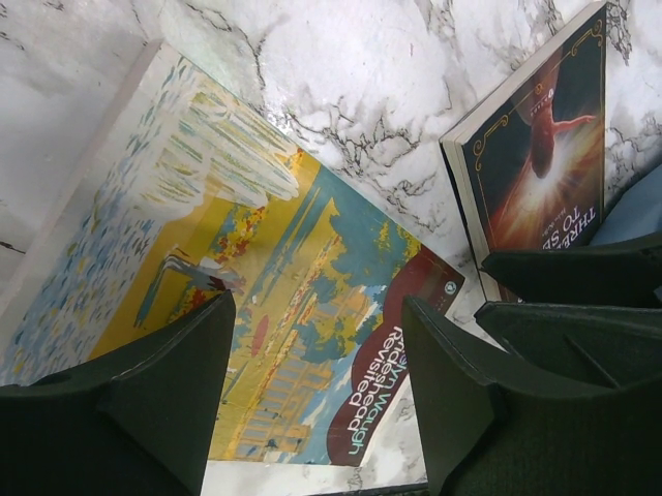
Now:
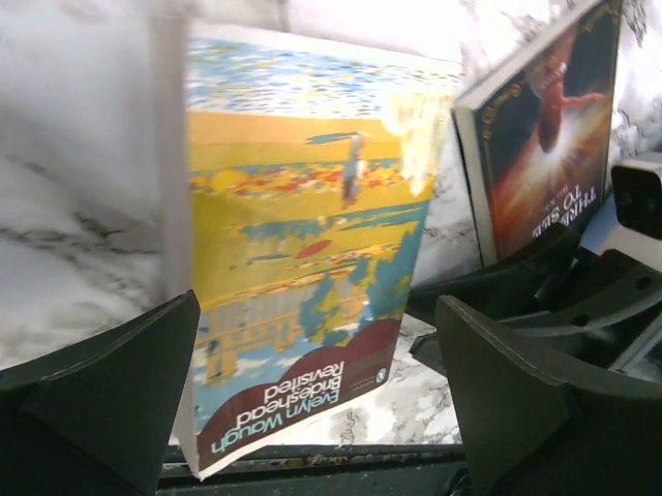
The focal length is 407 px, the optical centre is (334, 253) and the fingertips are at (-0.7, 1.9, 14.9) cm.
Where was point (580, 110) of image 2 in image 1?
[572, 132]
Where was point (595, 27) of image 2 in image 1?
[579, 51]
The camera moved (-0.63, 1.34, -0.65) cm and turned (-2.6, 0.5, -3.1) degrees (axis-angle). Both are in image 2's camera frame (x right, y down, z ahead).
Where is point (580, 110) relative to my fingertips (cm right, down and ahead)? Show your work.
In image 1: (572, 132)
Lens distortion: small, but the parallax is too slight for a reliable depth
Depth ≈ 27.6 cm
Right of the camera ≈ 17.0 cm
Down from the camera ≈ -9.9 cm
From the fingertips = (right, down, depth) − fingertips = (17.0, -9.9, 27.6) − (-0.7, 1.9, 14.9) = (17.7, -11.8, 12.7) cm
If I closed now, would that point be between the fingertips? no
